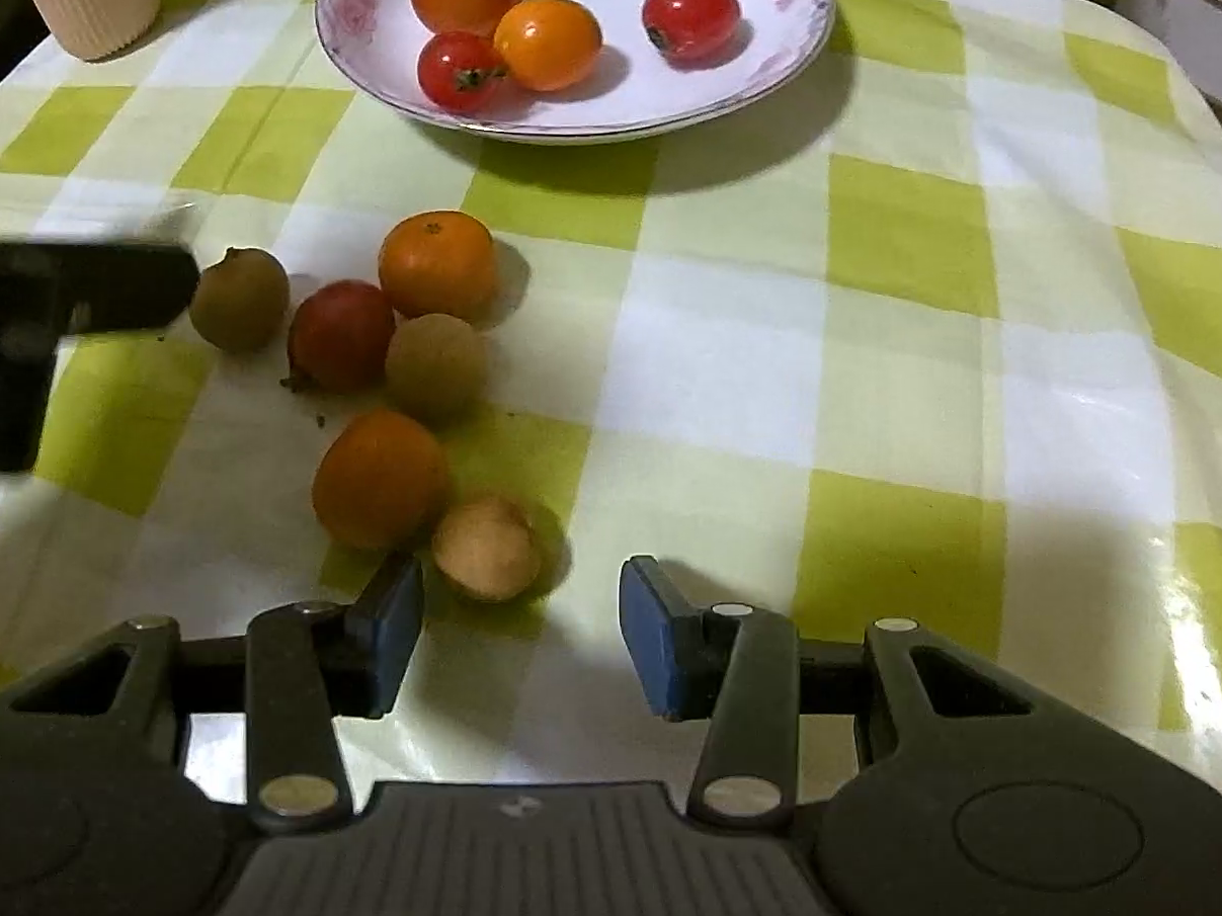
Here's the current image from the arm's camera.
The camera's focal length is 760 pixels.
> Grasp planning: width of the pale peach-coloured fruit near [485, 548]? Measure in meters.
0.024m
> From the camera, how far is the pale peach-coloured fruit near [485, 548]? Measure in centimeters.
16.3cm
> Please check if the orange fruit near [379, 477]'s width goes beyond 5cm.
no
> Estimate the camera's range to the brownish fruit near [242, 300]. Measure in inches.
7.9in
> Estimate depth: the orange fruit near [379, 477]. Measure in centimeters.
16.7cm
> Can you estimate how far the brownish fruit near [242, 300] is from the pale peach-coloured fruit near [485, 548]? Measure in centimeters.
9.9cm
